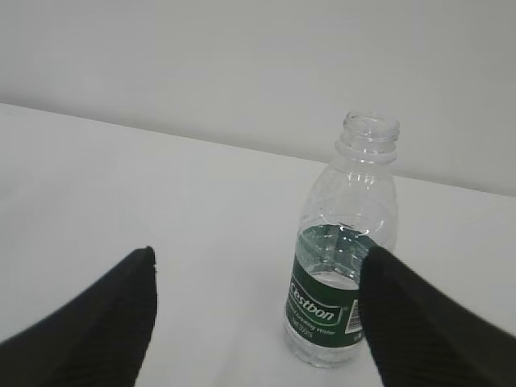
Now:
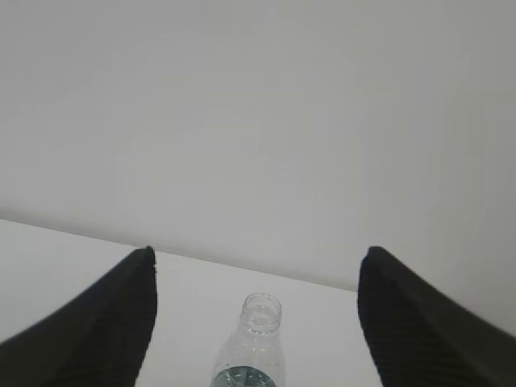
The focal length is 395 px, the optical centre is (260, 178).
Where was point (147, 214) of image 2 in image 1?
[210, 105]
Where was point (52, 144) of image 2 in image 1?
[105, 27]
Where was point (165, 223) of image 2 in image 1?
[230, 116]
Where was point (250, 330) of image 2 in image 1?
[352, 154]
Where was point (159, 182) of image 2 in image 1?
[221, 65]
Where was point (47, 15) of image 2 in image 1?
out of view
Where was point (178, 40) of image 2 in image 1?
out of view
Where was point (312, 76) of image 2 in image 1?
out of view
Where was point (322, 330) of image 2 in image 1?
[417, 223]
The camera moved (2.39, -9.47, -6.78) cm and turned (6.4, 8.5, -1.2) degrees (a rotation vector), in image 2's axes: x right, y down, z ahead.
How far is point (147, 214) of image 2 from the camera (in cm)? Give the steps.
In image 1: (210, 105)
Lens distortion: small
With the camera's turn undone = (210, 105) rotated by (-6.4, -8.5, 1.2) degrees = (151, 147)
Disparity in y = 147 - 214 = -67 px
Pixels from centre = 147 - 178 = -31 px
Depth = (focal length × move down - pixels from centre × move ahead) / disparity = (395 × (-9.47) - (-31) × (-6.78)) / (-67) = (-3740.65 - 210.18) / (-67) = -3950.83 / (-67) = 59.0 cm
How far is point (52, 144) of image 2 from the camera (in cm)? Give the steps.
In image 1: (105, 27)
Lens distortion: small
With the camera's turn undone = (105, 27) rotated by (-6.4, -8.5, 1.2) degrees = (43, 63)
Disparity in y = 63 - 144 = -81 px
Pixels from centre = 63 - 178 = -115 px
Depth = (focal length × move down - pixels from centre × move ahead) / disparity = (395 × (-9.47) - (-115) × (-6.78)) / (-81) = (-3740.65 - 779.7) / (-81) = -4520.35 / (-81) = 55.8 cm
